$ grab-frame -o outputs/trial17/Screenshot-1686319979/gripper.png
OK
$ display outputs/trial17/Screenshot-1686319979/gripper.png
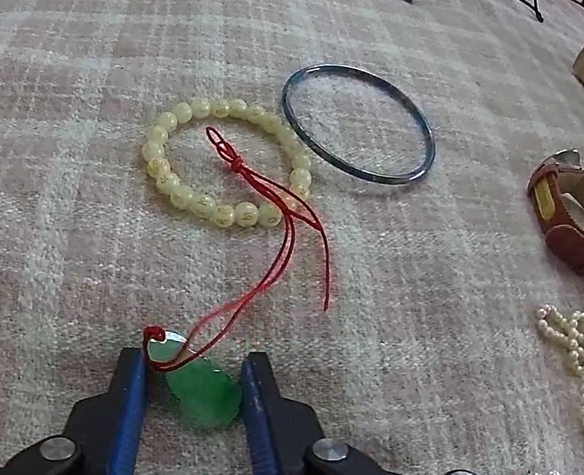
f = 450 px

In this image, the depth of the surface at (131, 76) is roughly 166 millimeters.
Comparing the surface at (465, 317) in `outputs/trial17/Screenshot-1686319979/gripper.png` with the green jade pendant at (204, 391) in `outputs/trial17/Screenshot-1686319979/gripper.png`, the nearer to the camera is the green jade pendant at (204, 391) in `outputs/trial17/Screenshot-1686319979/gripper.png`.
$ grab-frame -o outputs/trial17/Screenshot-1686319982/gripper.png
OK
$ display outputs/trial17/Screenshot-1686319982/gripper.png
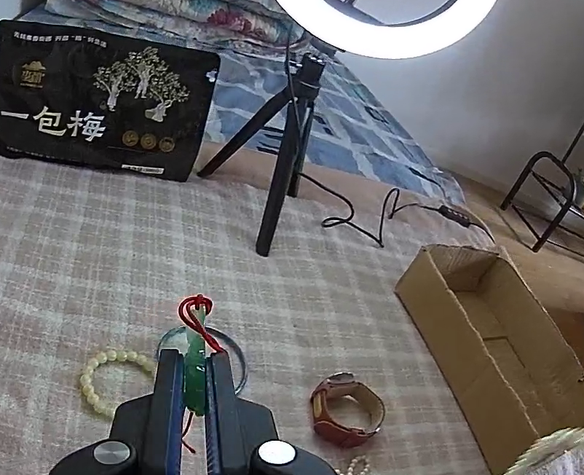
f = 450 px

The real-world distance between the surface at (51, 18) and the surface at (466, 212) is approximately 1006 millimeters.
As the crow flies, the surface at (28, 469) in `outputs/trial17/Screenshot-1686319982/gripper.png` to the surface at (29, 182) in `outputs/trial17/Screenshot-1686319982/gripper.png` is 287 millimeters.
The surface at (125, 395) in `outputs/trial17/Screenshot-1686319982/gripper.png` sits 268 millimeters from the camera.
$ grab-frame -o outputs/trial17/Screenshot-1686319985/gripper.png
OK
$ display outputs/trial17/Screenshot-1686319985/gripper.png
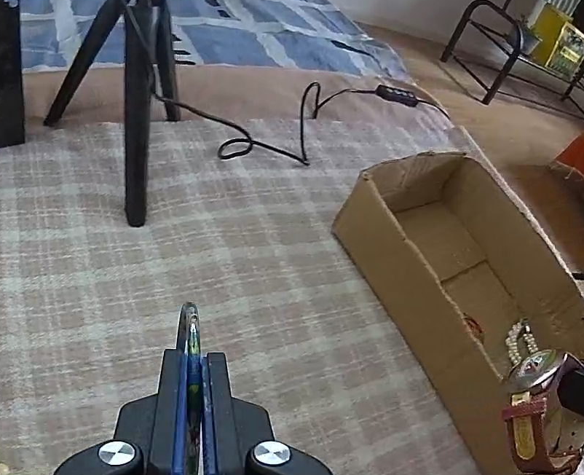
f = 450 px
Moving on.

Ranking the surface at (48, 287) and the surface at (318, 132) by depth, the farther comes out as the surface at (318, 132).
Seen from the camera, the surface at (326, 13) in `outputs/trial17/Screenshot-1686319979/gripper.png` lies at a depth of 230 millimeters.
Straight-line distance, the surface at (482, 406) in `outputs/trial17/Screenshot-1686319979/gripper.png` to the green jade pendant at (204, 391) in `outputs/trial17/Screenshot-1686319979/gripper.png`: 91 millimeters.
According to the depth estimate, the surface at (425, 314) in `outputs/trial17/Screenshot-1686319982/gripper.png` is 449 millimeters from the camera.
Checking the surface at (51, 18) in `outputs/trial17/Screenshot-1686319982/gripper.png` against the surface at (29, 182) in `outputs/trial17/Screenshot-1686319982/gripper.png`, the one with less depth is the surface at (29, 182) in `outputs/trial17/Screenshot-1686319982/gripper.png`.
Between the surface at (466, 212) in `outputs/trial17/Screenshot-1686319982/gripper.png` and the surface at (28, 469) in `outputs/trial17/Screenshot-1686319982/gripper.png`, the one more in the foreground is the surface at (28, 469) in `outputs/trial17/Screenshot-1686319982/gripper.png`.
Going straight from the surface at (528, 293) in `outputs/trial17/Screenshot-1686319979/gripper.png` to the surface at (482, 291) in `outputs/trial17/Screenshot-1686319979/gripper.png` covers 25 millimeters.
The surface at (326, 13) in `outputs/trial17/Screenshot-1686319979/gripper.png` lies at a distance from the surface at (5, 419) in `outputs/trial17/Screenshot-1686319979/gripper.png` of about 241 millimeters.
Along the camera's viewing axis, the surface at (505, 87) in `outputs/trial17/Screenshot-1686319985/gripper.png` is 1981 millimeters out.
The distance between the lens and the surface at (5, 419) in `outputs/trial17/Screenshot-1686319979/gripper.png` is 91 millimeters.
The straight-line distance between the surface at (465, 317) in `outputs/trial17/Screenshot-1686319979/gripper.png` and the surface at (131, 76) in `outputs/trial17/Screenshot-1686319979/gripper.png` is 156 millimeters.
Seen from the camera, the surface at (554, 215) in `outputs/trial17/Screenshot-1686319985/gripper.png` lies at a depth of 1339 millimeters.
